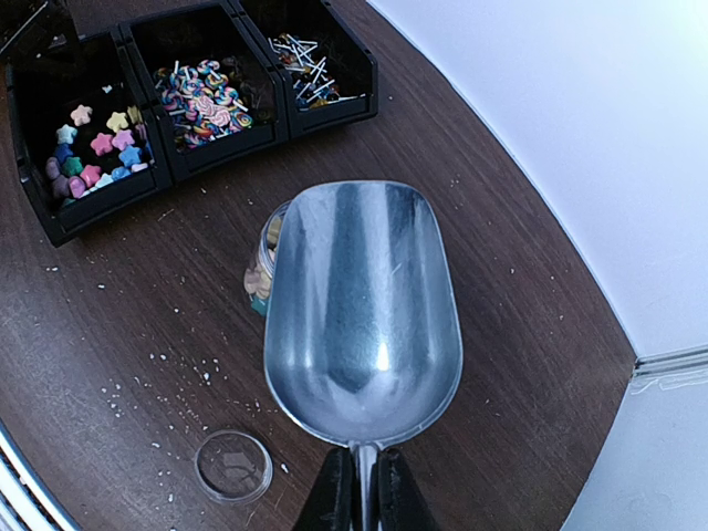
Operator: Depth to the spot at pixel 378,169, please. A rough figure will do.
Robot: about 42 centimeters
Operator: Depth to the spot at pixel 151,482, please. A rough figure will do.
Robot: about 24 centimeters
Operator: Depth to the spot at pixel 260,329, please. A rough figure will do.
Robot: about 32 centimeters
